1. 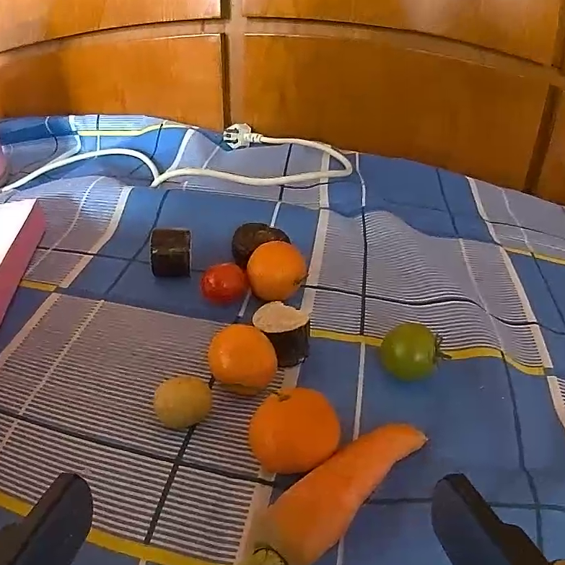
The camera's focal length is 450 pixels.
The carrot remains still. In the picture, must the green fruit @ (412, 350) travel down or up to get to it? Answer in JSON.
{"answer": "down"}
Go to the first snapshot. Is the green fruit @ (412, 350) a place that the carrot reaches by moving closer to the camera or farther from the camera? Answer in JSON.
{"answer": "farther"}
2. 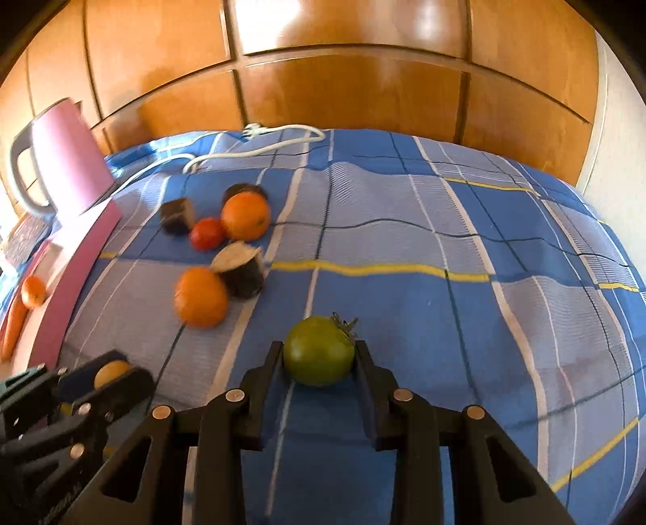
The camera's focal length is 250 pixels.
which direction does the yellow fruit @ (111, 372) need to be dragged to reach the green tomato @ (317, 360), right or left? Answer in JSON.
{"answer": "right"}
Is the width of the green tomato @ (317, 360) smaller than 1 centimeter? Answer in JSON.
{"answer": false}
